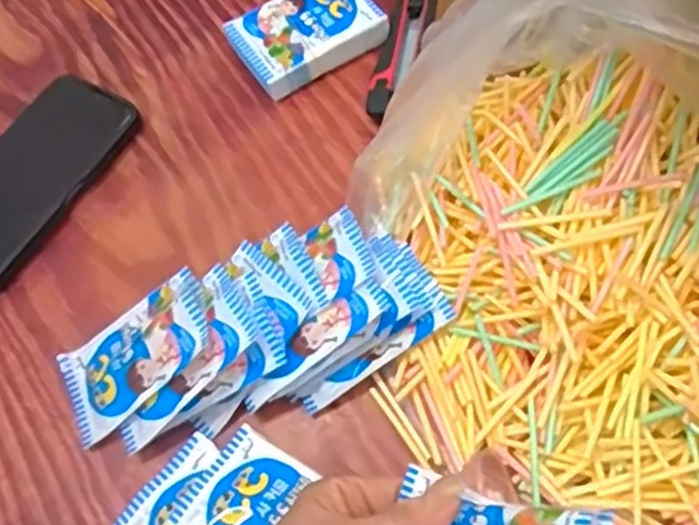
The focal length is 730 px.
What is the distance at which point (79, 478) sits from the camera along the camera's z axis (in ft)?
1.416

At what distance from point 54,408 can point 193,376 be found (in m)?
0.099

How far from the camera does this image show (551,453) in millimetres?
401

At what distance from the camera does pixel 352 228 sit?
456 mm

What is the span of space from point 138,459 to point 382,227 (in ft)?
0.670

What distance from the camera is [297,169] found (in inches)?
20.48

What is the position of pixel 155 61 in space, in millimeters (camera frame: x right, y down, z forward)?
(-151, -156, 579)

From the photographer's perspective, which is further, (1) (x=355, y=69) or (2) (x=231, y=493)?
(1) (x=355, y=69)

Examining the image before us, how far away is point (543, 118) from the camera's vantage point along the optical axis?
0.451 m

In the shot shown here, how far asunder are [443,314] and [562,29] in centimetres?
17.8

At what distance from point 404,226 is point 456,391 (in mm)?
113

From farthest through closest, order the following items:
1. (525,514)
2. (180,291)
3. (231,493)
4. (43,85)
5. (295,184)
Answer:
(43,85) > (295,184) > (180,291) > (231,493) > (525,514)

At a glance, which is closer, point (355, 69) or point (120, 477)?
point (120, 477)

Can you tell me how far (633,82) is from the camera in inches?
16.86

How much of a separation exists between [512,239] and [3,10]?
473mm

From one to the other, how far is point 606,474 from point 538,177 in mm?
171

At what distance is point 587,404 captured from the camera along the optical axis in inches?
15.77

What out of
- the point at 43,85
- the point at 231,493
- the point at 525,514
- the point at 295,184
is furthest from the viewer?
the point at 43,85

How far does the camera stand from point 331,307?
430 millimetres

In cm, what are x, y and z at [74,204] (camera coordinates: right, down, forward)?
(-19.1, -4.0, 51.7)

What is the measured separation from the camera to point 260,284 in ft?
1.448

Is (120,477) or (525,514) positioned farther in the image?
(120,477)

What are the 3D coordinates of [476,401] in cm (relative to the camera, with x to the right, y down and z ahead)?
(7.3, 7.9, 41.8)
